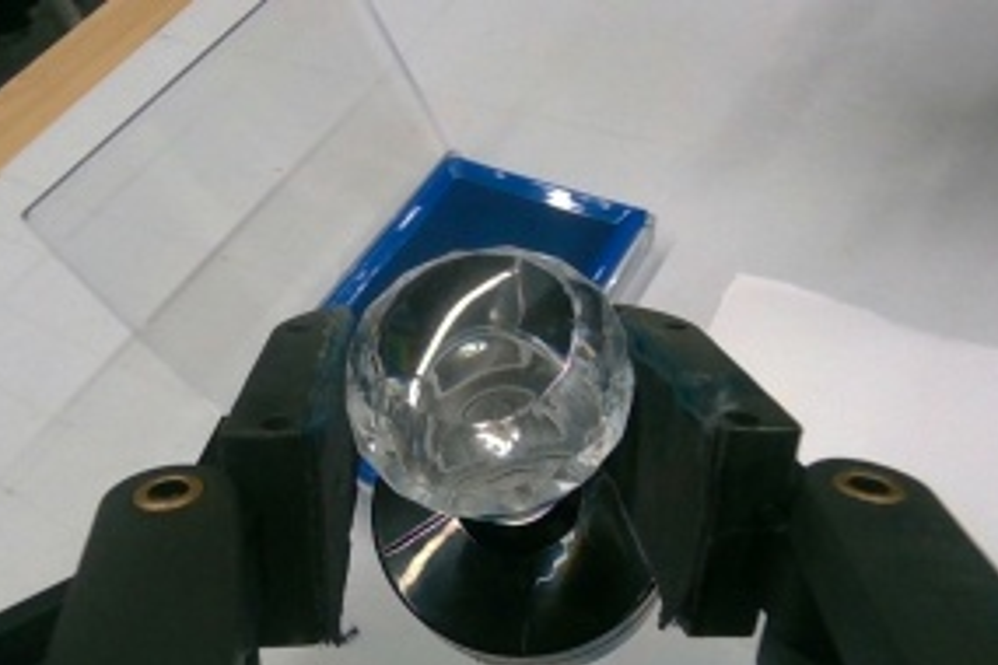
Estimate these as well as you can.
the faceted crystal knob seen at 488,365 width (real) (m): 0.035
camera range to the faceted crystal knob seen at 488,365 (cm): 9.5
